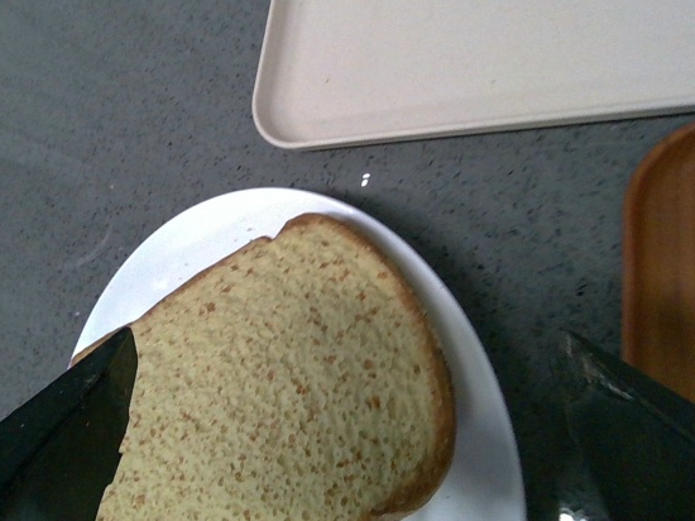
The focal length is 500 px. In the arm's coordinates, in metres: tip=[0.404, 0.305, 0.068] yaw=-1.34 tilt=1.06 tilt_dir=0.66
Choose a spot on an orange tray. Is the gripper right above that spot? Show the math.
Orange tray: pixel (660, 199)
Spot straight below the gripper: (451, 373)
Offset right in the image ≈ 0.063 m
Offset up in the image ≈ 0.048 m
Image right, in the arm's axes = (cos(yaw), sin(yaw)) = (cos(-1.34), sin(-1.34)) = (0.229, -0.973)
Image up, in the arm's axes = (-sin(yaw), cos(yaw)) = (0.973, 0.229)
Move = offset right × image right + offset up × image up = 0.063 × (0.229, -0.973) + 0.048 × (0.973, 0.229) = (0.061, -0.050) m
New position = tip + move = (0.404, 0.305) + (0.061, -0.050) = (0.465, 0.255) m
Distance to move = √(0.061² + (-0.050)²) = 0.079 m
Lined up (within 0.02 m)? 0.079 ≥ 0.02, so no
